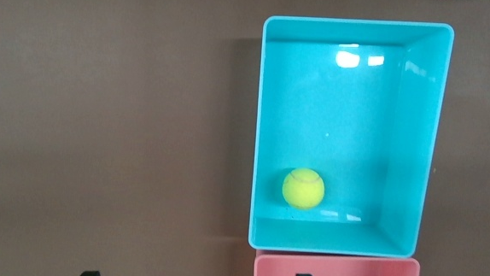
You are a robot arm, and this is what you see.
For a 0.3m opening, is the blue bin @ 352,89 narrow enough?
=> yes
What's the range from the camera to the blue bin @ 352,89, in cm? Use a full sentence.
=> From the lens, the blue bin @ 352,89 is about 52.2cm away.
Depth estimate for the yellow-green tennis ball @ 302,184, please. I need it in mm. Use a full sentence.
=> The camera is separated from the yellow-green tennis ball @ 302,184 by 503mm.
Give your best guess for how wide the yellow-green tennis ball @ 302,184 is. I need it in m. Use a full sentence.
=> To fit around the yellow-green tennis ball @ 302,184, the fingers should spread 0.062m.
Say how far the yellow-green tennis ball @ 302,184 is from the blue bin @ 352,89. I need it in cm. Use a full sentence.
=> The distance from the yellow-green tennis ball @ 302,184 to the blue bin @ 352,89 is 17.3cm.
